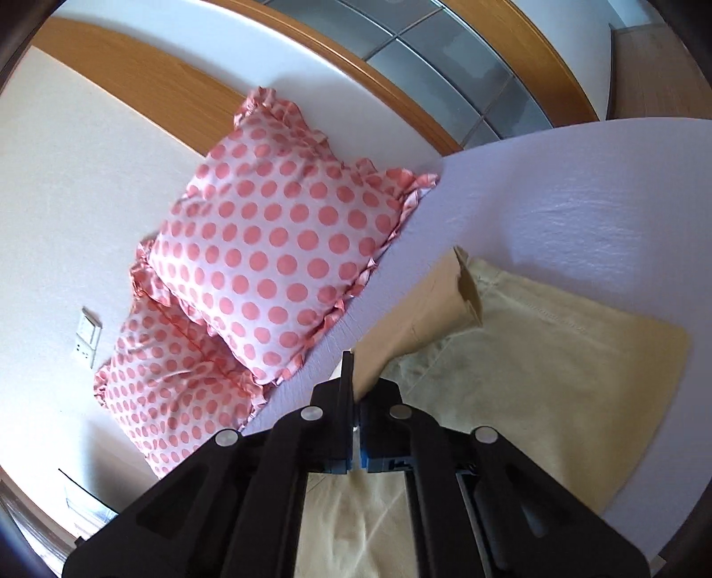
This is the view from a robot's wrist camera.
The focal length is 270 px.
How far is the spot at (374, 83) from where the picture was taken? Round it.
I'd estimate 52 cm.

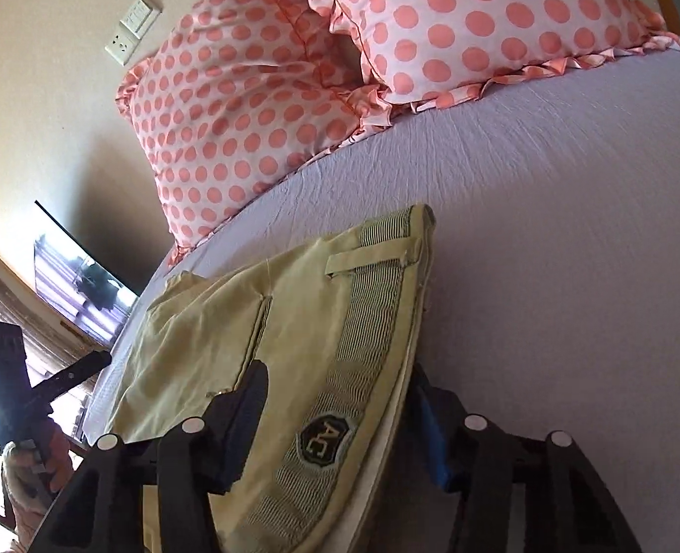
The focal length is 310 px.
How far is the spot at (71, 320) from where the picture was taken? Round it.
I'd estimate 229 cm.

